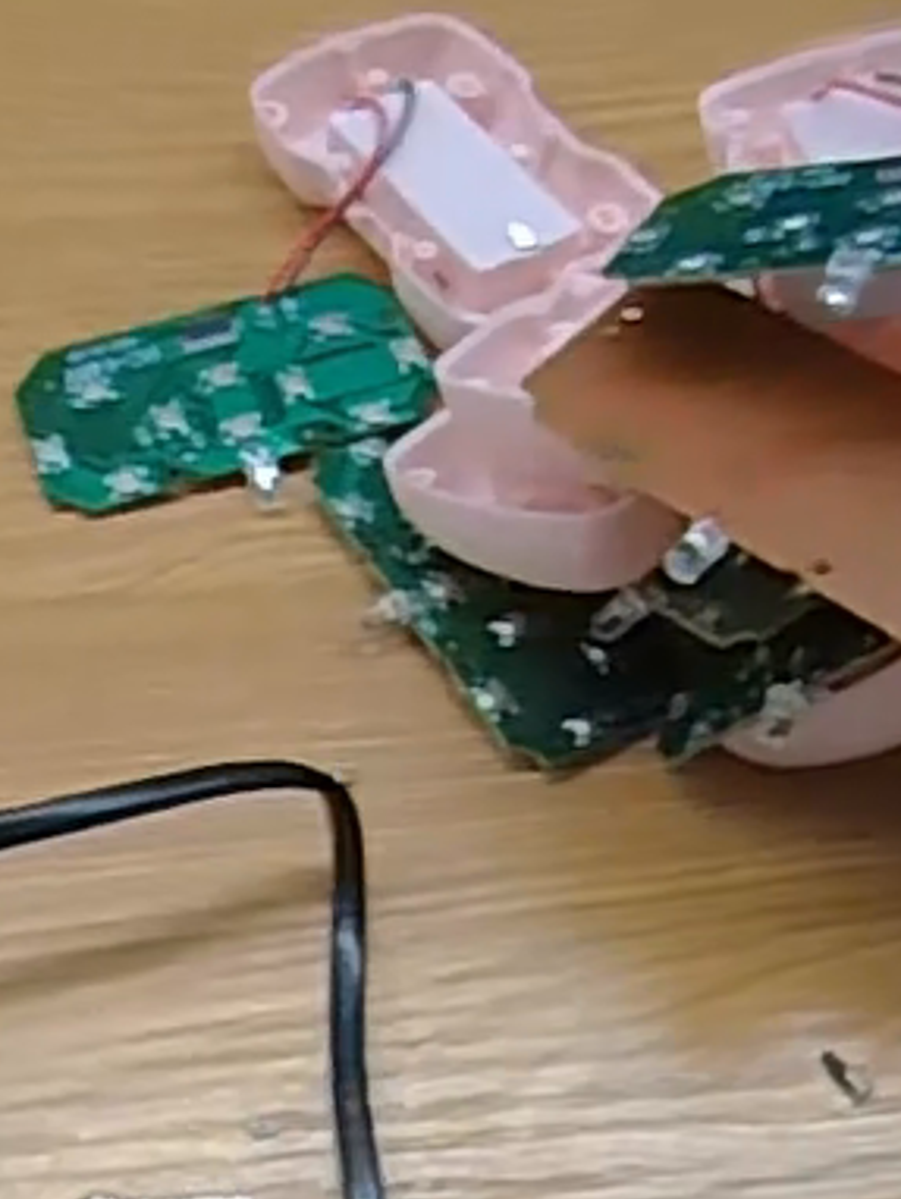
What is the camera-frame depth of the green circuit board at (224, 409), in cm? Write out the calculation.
Edges: (27, 446), (423, 344)
Actual size across the line of sight ≈ 7.5 cm
Apparent size = √((423 − 27)² + (446 − 344)²) = 409 px
Focal length ≈ 1820 px
Depth = focal length × actual size / apparent size = 1820 × 7.5 / 409 = 33.4 cm
